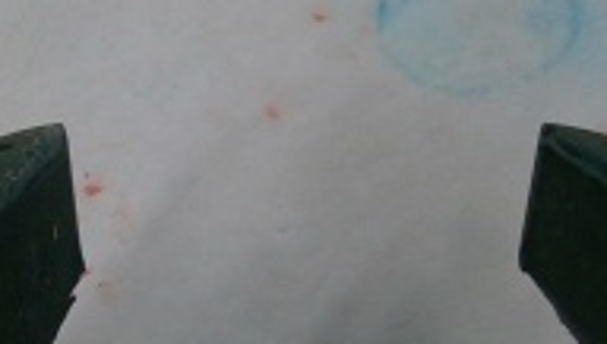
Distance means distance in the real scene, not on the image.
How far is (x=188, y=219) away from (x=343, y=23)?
0.201 feet

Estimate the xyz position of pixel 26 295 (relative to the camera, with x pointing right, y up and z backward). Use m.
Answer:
(-0.036, -0.016, -0.088)

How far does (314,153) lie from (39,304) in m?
0.076

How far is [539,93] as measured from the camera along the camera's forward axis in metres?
0.151

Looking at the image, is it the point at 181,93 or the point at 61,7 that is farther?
the point at 61,7

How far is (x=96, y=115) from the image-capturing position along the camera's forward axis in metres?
0.170

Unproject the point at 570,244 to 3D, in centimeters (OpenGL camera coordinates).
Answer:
(3.8, -1.0, -9.9)

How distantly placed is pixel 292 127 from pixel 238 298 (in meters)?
0.042

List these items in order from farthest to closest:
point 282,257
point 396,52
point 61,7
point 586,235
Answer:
point 61,7 → point 396,52 → point 282,257 → point 586,235

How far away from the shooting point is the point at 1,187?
0.086 m

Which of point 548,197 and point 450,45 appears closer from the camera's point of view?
point 548,197

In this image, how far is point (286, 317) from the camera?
0.446 ft

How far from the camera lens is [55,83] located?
0.178 m

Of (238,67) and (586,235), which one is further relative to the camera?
(238,67)

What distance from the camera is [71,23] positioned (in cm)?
18.8

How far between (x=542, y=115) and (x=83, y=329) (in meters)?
0.107

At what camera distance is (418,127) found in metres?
0.152

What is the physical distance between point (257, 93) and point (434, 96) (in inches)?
1.62

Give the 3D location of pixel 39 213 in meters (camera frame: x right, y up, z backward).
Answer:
(-0.037, -0.006, -0.093)

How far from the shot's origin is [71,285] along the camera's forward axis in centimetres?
10.5

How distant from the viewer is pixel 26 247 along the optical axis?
0.290 ft

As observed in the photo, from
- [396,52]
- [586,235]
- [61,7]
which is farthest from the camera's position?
[61,7]

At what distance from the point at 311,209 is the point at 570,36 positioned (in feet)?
0.227
